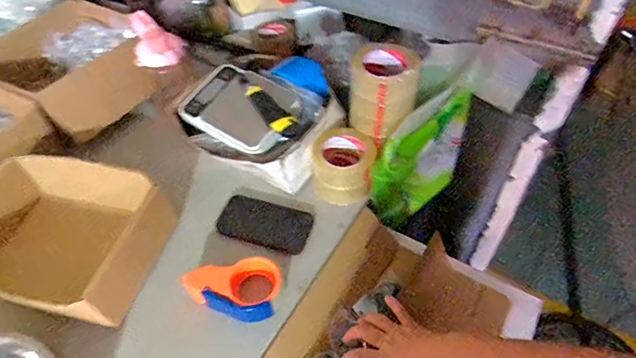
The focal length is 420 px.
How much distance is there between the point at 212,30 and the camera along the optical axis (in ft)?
3.63

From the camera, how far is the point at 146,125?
0.85m

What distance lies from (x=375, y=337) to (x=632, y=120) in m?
0.43

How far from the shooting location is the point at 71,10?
3.382 feet

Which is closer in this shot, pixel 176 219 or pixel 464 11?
pixel 464 11

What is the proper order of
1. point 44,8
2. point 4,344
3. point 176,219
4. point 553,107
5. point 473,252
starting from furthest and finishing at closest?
point 44,8, point 473,252, point 176,219, point 553,107, point 4,344

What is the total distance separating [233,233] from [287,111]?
0.24 m

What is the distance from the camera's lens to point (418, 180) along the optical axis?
0.88 metres

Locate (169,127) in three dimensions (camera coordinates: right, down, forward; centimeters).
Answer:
(-29.2, -10.2, 82.2)

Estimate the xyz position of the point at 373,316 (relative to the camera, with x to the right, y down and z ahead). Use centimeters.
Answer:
(8.0, 19.8, 59.8)

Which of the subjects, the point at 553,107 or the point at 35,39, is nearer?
the point at 553,107

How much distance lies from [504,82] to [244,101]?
448 mm

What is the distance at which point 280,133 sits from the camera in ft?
2.40

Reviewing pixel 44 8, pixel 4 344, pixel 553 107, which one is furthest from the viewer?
pixel 44 8

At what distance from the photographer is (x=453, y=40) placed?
63.1 cm

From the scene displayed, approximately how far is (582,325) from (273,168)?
530 mm

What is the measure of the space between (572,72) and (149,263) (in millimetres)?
686

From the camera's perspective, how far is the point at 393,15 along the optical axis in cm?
67.0

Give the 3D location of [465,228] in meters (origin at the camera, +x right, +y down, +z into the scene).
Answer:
(0.318, 0.106, 0.897)

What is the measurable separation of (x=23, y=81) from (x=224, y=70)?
1.998 feet

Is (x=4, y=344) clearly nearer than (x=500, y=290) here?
Yes

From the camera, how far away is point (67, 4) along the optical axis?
1027mm

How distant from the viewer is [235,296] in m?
0.61
